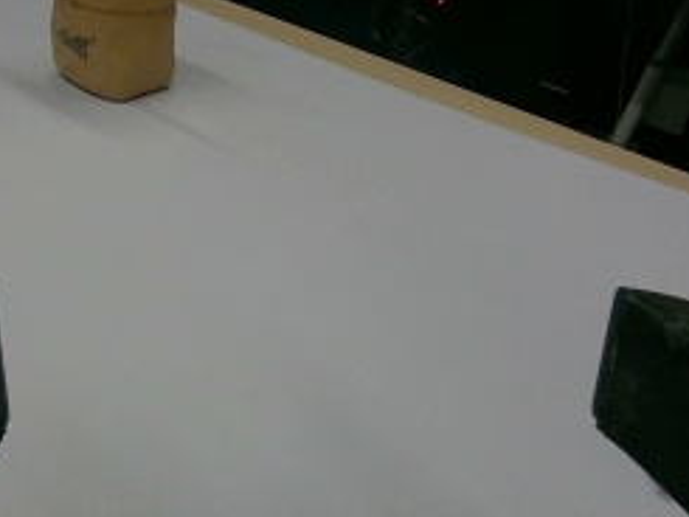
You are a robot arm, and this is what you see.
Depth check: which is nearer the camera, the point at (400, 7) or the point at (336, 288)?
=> The point at (336, 288).
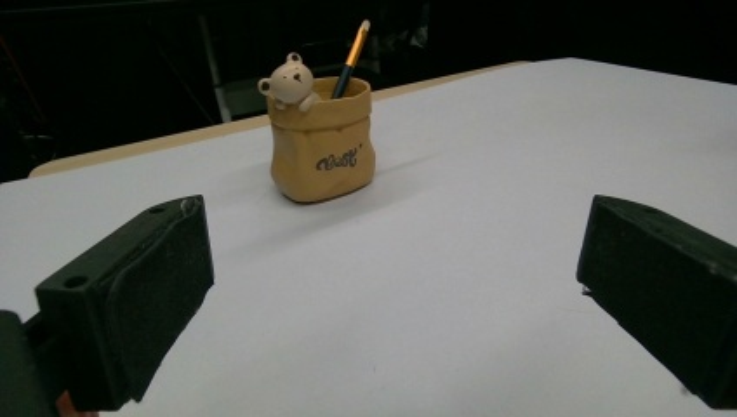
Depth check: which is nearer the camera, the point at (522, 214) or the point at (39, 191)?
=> The point at (522, 214).
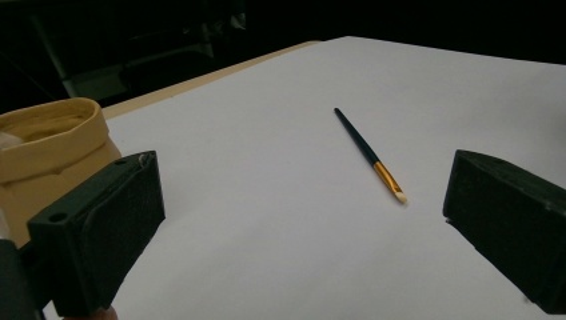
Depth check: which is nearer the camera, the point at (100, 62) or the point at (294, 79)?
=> The point at (294, 79).
